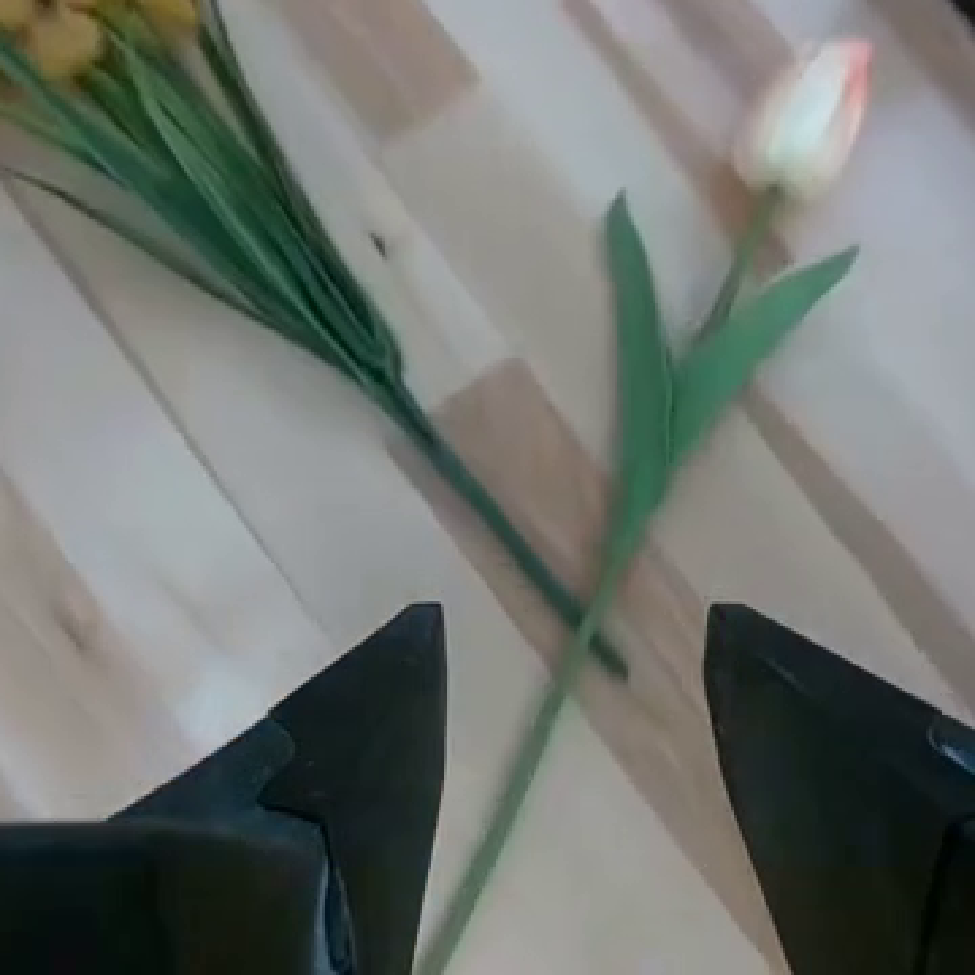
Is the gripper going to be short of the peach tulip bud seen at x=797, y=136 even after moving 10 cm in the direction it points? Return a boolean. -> True
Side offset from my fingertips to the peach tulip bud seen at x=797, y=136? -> Right by 7.2 cm.
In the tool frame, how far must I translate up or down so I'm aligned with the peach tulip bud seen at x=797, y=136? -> Up by 6.6 cm.
